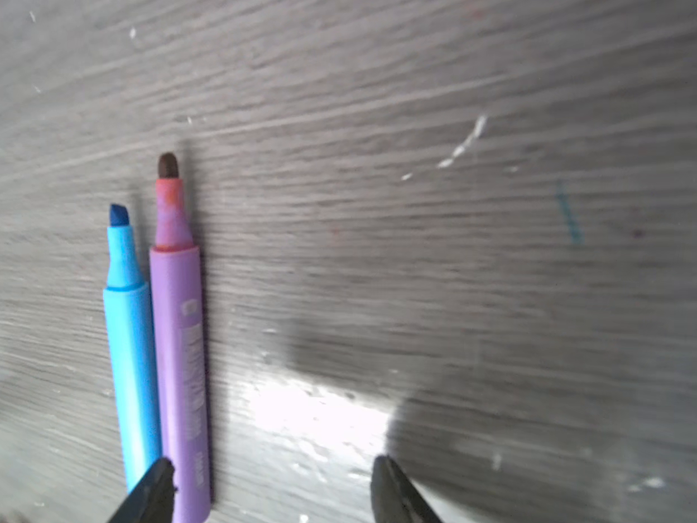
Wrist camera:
What is the Euclidean distance between the blue marker at (132, 352) and the purple marker at (182, 376)? Tell me briefly.
The estimated distance from the purple marker at (182, 376) to the blue marker at (132, 352) is 1.9cm.

distance from camera to the blue marker at (132, 352)? Tell me briefly.
From the lens, the blue marker at (132, 352) is about 11.1cm away.

how far away is pixel (461, 102) from pixel (241, 458)
Tell me briefly.
Pixel (241, 458) and pixel (461, 102) are 11.6cm apart.

How far from the camera would you say the purple marker at (182, 376) is? Tell me briefly.
The purple marker at (182, 376) has a depth from the camera of 11.0cm.

I'd like to know which is nearer the camera: pixel (223, 430) or pixel (268, 64). Tell me briefly.
Of pixel (268, 64) and pixel (223, 430), the one nearer the lens is pixel (268, 64).

